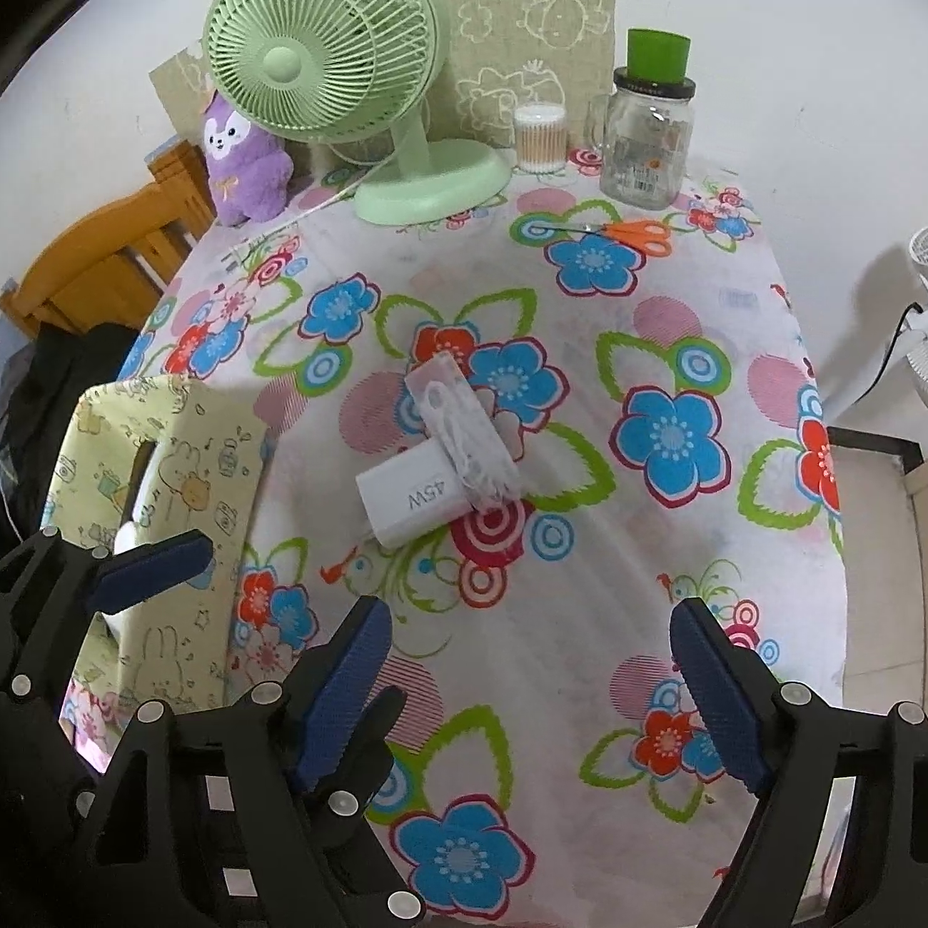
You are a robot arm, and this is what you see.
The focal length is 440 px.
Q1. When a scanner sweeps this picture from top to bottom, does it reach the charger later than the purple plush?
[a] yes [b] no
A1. a

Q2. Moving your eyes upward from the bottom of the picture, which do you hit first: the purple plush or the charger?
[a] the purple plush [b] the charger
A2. b

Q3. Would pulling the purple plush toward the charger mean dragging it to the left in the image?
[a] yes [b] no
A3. b

